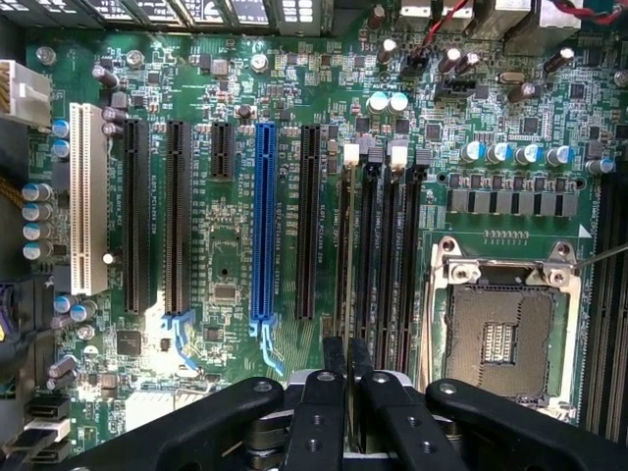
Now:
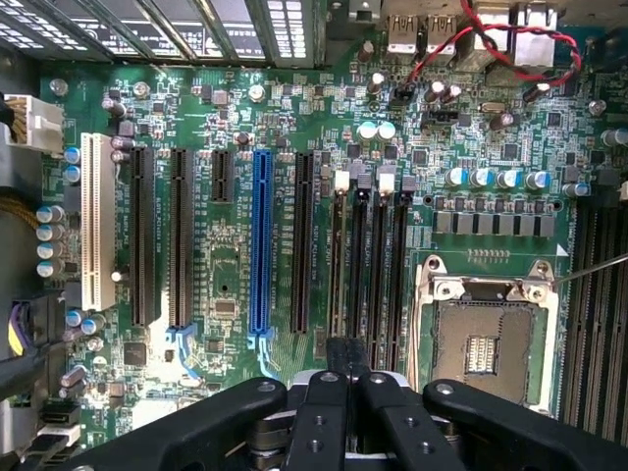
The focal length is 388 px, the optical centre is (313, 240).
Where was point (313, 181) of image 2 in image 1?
[320, 156]
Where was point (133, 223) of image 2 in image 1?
[127, 201]
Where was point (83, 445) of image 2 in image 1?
[73, 441]
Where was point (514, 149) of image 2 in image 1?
[534, 123]
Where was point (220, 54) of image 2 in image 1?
[220, 20]
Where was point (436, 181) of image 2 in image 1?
[450, 157]
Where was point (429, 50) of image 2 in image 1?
[445, 13]
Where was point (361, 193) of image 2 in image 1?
[371, 168]
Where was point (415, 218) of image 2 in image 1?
[428, 197]
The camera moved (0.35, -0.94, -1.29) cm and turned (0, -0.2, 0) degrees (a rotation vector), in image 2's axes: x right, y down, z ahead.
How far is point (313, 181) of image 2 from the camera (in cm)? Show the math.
In image 1: (320, 156)
Lens distortion: small
With the camera's turn undone = (320, 156) rotated by (0, 0.2, 0) degrees = (321, 156)
Parallax in y = 156 - 181 = -25 px
Pixels from centre = 156 - 240 = -84 px
Depth = (focal length × move down - pixels from centre × move ahead) / parallax = (388 × (-0.94) - (-84) × (-1.29)) / (-25) = (-364.72 - 108.36) / (-25) = -473.08 / (-25) = 18.9 cm
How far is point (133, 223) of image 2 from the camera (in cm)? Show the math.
In image 1: (127, 201)
Lens distortion: small
With the camera's turn undone = (127, 201) rotated by (0, 0.2, 0) degrees = (129, 201)
Parallax in y = 201 - 223 = -22 px
Pixels from centre = 201 - 240 = -39 px
Depth = (focal length × move down - pixels from centre × move ahead) / parallax = (388 × (-0.94) - (-39) × (-1.29)) / (-22) = (-364.72 - 50.31) / (-22) = -415.03 / (-22) = 18.9 cm
